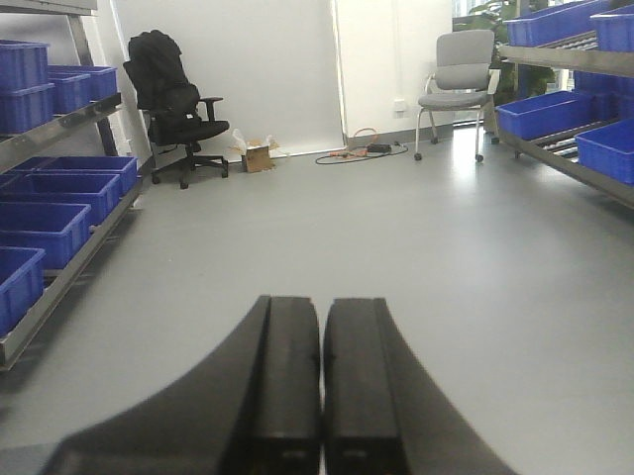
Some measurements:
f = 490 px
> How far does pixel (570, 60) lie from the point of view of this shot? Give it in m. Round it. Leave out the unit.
2.49
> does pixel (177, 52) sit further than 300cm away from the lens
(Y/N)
Y
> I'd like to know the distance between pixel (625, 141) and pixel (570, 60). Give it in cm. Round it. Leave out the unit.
48
